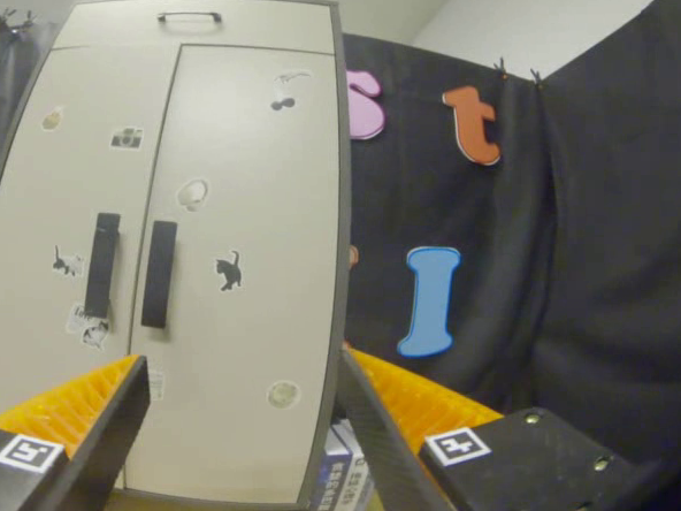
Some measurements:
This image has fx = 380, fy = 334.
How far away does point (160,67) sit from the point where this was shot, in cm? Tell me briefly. Measured from the camera, point (160,67) is 44.6cm away.
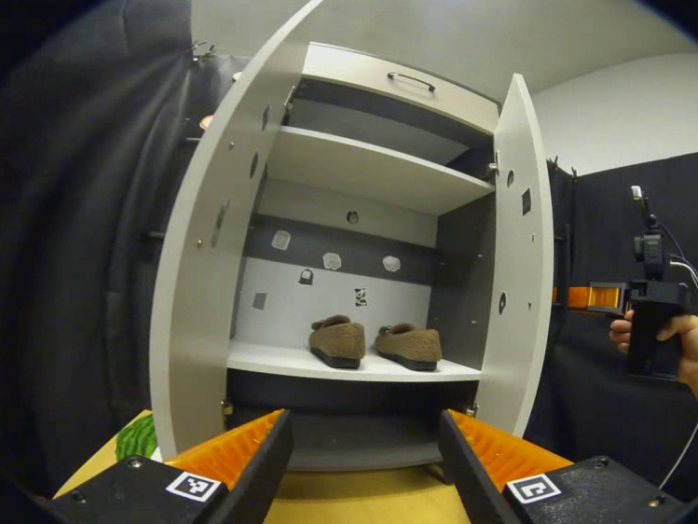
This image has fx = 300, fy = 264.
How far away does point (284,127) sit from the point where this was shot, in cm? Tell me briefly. Measured from the camera, point (284,127) is 49.8cm away.
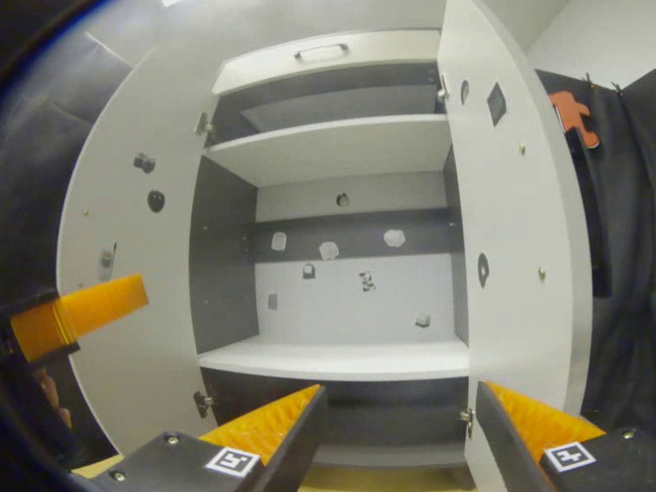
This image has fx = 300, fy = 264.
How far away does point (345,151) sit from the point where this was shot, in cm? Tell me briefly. Measured from the camera, point (345,151) is 57.9cm away.
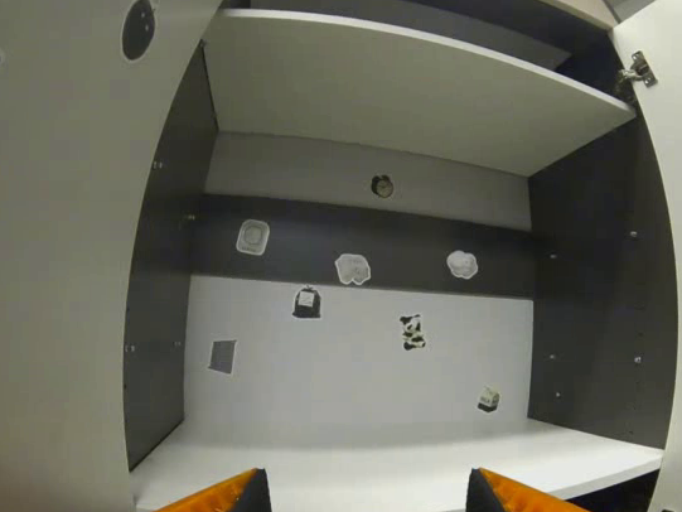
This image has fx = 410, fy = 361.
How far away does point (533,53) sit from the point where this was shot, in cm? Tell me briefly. Measured from the camera, point (533,53) is 47.7cm away.
